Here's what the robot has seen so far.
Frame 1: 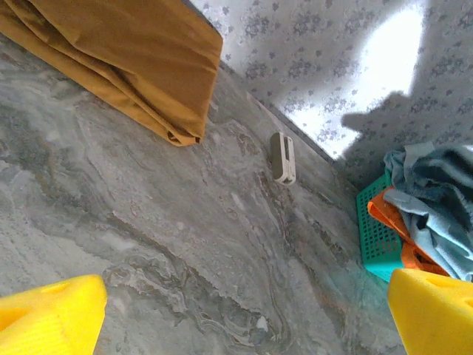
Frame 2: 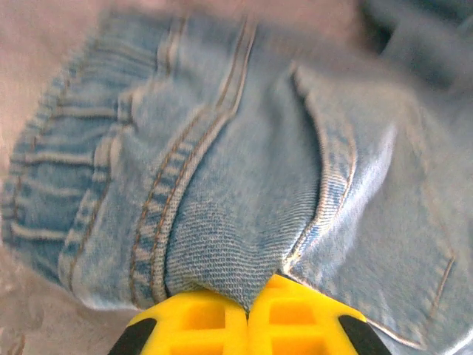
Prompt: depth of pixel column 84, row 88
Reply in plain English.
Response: I'd say 21.2cm.

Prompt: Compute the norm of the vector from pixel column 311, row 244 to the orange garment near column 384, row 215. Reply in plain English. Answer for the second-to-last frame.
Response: 15.2cm

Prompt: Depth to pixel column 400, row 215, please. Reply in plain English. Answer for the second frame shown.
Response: It's about 21.1cm away.

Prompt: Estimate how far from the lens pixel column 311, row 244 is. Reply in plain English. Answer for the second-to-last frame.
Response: It's 54.3cm away.

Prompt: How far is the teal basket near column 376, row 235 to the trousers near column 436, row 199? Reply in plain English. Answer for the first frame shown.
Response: Somewhere around 13.6cm.

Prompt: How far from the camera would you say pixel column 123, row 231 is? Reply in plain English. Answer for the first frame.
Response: The camera is 32.4cm from pixel column 123, row 231.

